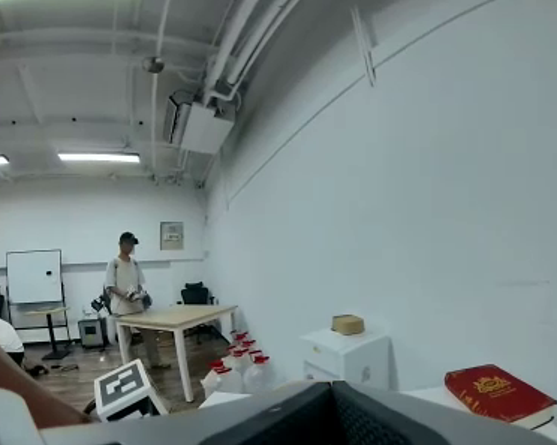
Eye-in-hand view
(1) Which is at a greater distance from the camera, the spot at (258,158) or the spot at (313,69)?
Solution: the spot at (258,158)
(2) Work out whether the spot at (234,360) or the spot at (364,137) is the more distant one.
Solution: the spot at (234,360)
(3) Find the real distance, not the image one, between the spot at (364,137) and the spot at (313,69). (in centimeters) A rough figure will do.
Solution: 93 cm
